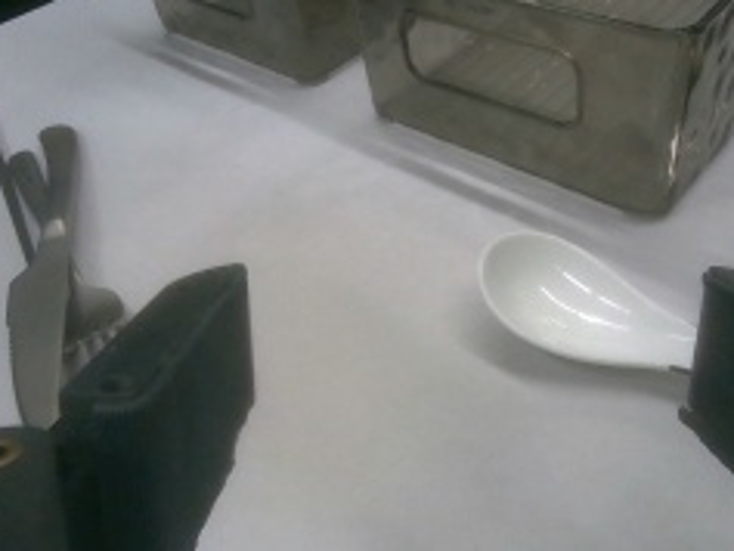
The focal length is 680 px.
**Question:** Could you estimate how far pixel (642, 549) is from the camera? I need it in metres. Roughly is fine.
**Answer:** Roughly 0.17 metres

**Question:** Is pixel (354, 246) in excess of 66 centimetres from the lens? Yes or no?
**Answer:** No

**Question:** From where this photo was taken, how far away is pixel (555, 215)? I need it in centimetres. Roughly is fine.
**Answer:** Roughly 26 centimetres

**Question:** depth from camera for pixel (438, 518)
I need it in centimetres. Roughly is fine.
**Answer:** Roughly 19 centimetres

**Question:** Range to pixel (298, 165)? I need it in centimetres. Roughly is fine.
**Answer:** Roughly 31 centimetres

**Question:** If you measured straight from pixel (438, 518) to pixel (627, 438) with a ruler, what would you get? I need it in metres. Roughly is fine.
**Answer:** Roughly 0.06 metres

